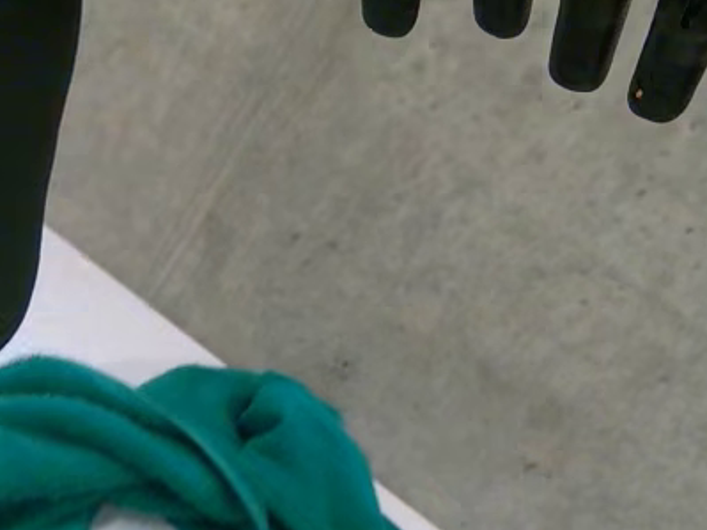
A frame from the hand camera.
Does the camera see the surface at (482,426) at a greater distance than the surface at (29,351)? Yes or no?
Yes
distance camera the surface at (162,213)
(in centimeters) Roughly is fine. Use a full sentence.
In camera coordinates, the surface at (162,213) has a depth of 73 cm.
Distance, the surface at (29,351) to the surface at (319,7)? (in centimeters) Roughly is fine. Use a full sentence.
The distance from the surface at (29,351) to the surface at (319,7) is 40 cm.
What's the camera's distance to the surface at (107,330)? (in centimeters) Roughly is fine. Use a full sentence.
The distance from the camera to the surface at (107,330) is 65 cm.
Report the depth value at the surface at (319,7). (in centimeters) Roughly is fine. Use a full sentence.
The surface at (319,7) appears at a camera distance of 66 cm.
State how much farther from the camera the surface at (110,351) is than the surface at (208,475). (in centimeters) Roughly is fine. Use a full sentence.
The depth gap between the surface at (208,475) and the farther surface at (110,351) is 20 cm.
